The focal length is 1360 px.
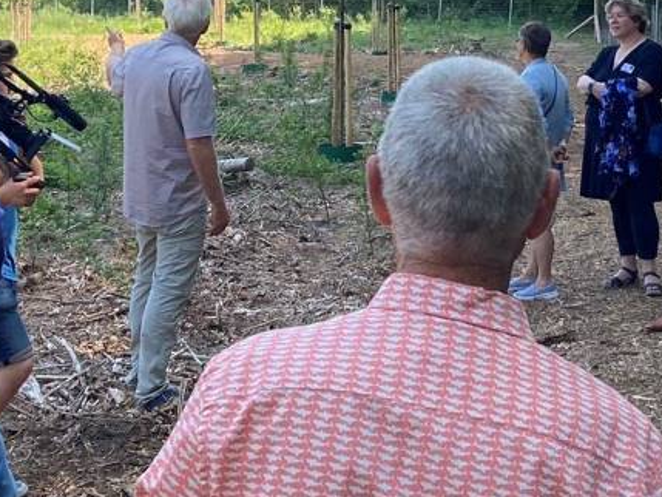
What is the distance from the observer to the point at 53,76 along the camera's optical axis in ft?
80.4

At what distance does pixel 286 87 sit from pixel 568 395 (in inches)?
819

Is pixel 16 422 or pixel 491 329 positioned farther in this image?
pixel 16 422

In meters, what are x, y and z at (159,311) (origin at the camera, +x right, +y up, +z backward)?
(-0.81, -0.29, -6.67)

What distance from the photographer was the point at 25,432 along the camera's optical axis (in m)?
6.51

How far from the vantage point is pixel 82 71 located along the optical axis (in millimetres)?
24087

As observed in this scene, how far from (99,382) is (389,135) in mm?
5473

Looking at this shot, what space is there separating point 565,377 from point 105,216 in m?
10.2

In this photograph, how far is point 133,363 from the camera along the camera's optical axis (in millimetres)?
7350

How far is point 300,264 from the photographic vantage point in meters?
10.4

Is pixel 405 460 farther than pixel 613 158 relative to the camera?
No

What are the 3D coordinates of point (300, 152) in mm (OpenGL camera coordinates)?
(-316, 1038, -14651)

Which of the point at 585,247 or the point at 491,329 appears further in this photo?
the point at 585,247

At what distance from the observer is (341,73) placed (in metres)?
13.8

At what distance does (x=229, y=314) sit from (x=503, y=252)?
279 inches

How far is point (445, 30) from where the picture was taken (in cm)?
4223

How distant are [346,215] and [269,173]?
193 cm

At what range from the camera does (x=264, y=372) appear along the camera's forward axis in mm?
1686

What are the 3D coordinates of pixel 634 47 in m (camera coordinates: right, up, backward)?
(1.93, 1.28, -8.46)

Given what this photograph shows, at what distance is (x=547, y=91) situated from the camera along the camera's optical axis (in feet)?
28.5

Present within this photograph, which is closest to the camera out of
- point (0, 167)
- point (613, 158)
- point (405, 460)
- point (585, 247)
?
point (405, 460)

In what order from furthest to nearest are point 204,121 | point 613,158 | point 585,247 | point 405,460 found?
point 585,247, point 613,158, point 204,121, point 405,460

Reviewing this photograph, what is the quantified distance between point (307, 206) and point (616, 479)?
11066mm
